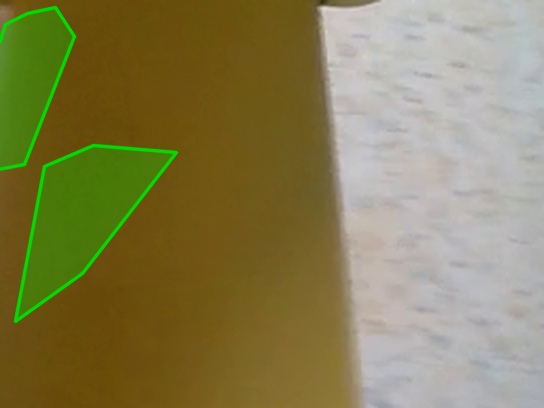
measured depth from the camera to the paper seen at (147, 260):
6 cm
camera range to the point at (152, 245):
6 cm
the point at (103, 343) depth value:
5 cm
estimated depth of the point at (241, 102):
7 cm
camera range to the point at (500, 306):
21 cm
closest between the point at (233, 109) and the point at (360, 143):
the point at (233, 109)
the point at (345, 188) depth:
18 cm
